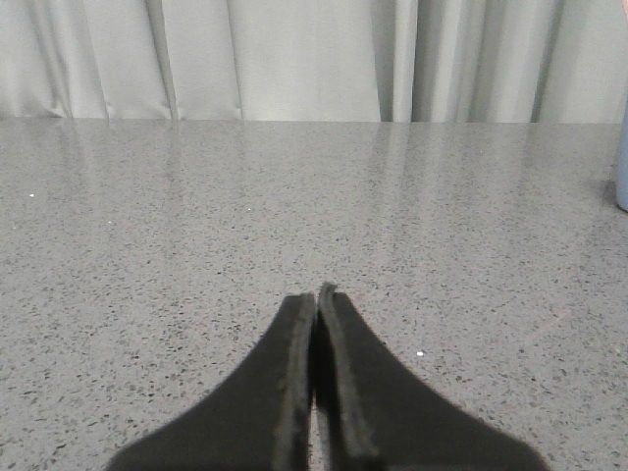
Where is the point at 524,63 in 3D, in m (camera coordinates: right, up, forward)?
(0.286, 0.205, 0.662)

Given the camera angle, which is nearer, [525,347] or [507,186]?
[525,347]

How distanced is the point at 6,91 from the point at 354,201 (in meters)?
0.54

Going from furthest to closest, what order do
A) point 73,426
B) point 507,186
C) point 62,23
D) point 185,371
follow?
point 62,23, point 507,186, point 185,371, point 73,426

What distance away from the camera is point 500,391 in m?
0.21

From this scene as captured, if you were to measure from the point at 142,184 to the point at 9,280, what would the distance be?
165 millimetres

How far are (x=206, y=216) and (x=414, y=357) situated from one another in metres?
0.21

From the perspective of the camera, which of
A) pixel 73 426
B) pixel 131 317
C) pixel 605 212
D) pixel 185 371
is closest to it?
pixel 73 426

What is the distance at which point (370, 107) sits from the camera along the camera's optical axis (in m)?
0.68

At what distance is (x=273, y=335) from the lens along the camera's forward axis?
0.318ft

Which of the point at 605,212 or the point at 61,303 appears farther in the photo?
the point at 605,212

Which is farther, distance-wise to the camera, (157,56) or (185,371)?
(157,56)

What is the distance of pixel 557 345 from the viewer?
0.24 meters

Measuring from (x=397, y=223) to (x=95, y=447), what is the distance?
0.25m

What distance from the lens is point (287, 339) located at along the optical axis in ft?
0.31

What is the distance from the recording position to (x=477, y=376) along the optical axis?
221 mm

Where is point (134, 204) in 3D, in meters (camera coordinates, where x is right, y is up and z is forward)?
(-0.148, 0.007, 0.398)

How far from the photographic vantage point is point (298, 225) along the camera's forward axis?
365 mm

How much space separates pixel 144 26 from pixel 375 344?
0.63 metres

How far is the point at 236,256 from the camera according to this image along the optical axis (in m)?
0.32

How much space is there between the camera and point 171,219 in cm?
37.1

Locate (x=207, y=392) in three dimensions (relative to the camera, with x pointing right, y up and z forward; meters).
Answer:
(-0.046, -0.077, 0.209)

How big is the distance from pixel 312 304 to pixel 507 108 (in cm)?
66.1
